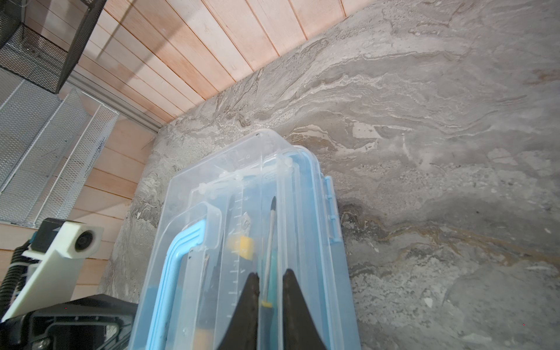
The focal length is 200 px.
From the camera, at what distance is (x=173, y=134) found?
612 mm

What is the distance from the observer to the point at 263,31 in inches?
16.16

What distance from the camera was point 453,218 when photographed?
15.8 centimetres

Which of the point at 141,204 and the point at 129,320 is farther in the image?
the point at 141,204

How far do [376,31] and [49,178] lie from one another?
31.07 inches

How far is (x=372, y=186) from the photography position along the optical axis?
20.5cm

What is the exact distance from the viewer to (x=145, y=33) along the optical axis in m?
0.458

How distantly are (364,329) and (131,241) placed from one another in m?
0.554

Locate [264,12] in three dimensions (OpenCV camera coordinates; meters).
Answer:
(-0.004, -0.291, 0.379)

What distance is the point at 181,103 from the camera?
645 millimetres

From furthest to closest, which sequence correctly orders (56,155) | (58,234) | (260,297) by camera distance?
1. (56,155)
2. (58,234)
3. (260,297)

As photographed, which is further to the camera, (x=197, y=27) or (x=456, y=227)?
(x=197, y=27)

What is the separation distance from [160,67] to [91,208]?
1.492 feet

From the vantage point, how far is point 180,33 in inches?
17.48

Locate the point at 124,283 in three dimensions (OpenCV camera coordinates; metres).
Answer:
(-0.327, 0.240, 0.451)

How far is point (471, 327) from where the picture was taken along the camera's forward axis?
0.436 feet

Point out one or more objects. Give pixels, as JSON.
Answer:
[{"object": "screwdriver", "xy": [271, 230]}]

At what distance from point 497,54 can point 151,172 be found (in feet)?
2.350
